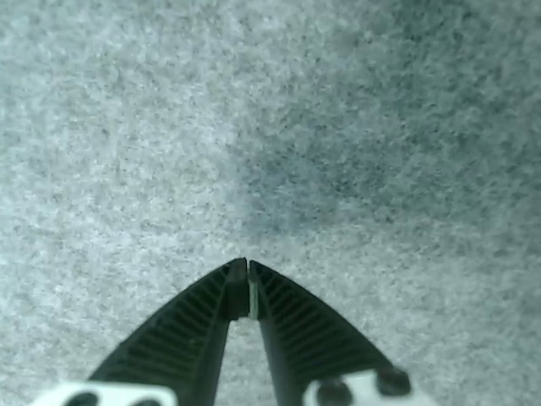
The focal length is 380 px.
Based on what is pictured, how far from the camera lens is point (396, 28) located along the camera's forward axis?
0.115 m

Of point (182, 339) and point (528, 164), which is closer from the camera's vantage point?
point (182, 339)

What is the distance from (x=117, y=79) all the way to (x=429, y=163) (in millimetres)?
106

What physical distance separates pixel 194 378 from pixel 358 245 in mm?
82

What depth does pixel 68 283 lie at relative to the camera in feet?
0.488

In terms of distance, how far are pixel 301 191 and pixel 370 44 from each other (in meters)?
0.051

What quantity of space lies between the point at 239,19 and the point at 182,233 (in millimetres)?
75

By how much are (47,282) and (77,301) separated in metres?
0.013

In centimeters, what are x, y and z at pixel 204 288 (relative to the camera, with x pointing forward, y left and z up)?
(11.1, 1.9, -2.5)

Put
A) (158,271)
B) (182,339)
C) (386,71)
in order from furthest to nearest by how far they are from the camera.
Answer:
(158,271)
(386,71)
(182,339)

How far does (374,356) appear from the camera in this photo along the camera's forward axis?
0.277 ft

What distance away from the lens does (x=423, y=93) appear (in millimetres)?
122

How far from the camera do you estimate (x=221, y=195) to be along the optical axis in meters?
0.135

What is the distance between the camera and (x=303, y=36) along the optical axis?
116 millimetres

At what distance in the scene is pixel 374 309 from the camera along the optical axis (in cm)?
15.2

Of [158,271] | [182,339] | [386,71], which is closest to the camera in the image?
[182,339]

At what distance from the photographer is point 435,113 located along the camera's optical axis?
0.124 meters

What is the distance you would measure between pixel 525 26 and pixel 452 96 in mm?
28

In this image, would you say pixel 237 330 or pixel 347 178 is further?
pixel 237 330

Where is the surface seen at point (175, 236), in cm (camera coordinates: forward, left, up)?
(14.1, 3.5, -1.2)

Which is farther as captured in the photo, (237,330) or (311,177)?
(237,330)

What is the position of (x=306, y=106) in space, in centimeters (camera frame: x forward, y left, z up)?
(12.3, -1.2, 3.1)

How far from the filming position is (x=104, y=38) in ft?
0.382
